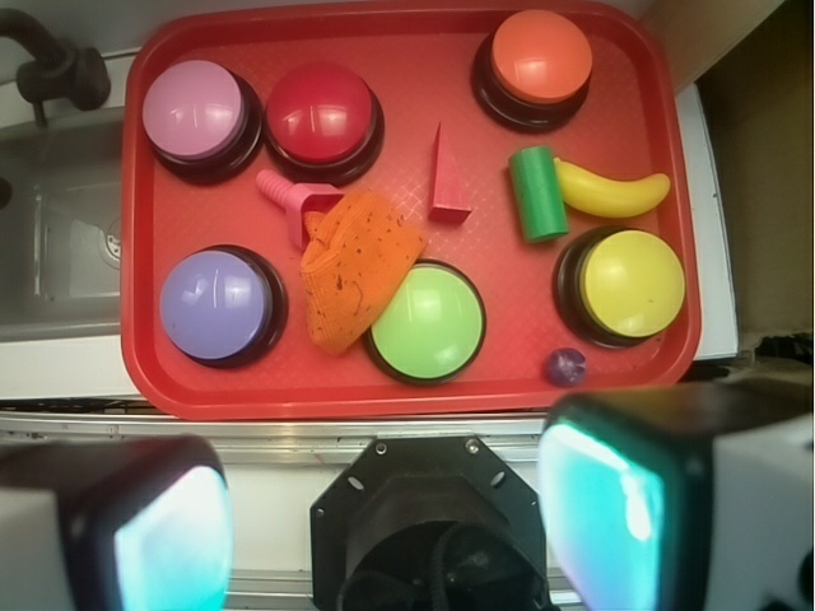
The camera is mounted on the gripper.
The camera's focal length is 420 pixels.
<question>width of the red button at <321, 116> (cm)?</question>
<answer>It's about 7.4 cm across.</answer>
<question>Checking: how far is the red tray at <139, 371> from the small red wedge block at <447, 181> (cm)?</question>
<answer>Somewhere around 24.9 cm.</answer>
<question>What's the range from the camera to the red button at <321, 116> (cm)?</question>
<answer>Roughly 27.0 cm.</answer>
